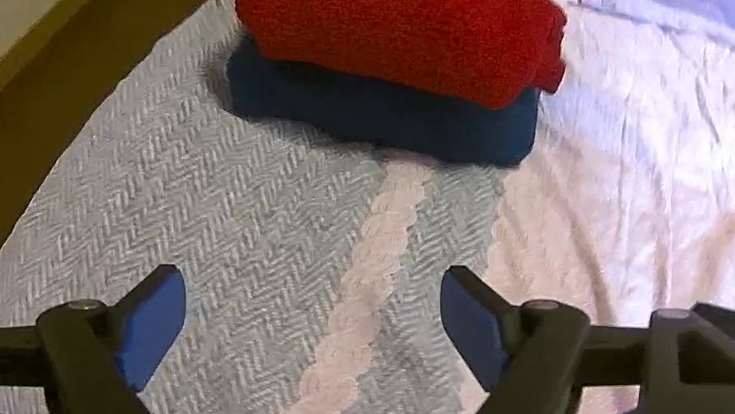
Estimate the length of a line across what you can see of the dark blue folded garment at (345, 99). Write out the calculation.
Real size: about 28.4 cm
Endpoints: (225, 77), (535, 135)
Size in pixels = sqrt((535 - 225)^2 + (135 - 77)^2) = 315 px
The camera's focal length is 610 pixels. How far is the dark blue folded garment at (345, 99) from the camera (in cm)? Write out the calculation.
Distance = focal length * real size / size in pixels = 610 * 28.4 / 315 = 55.0 cm
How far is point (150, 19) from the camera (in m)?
1.509
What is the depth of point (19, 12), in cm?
134.0
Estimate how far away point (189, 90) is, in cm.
56.1
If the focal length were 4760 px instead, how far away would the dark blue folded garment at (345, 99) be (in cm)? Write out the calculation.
Distance = focal length * real size / size in pixels = 4760 * 28.4 / 315 = 429.2 cm
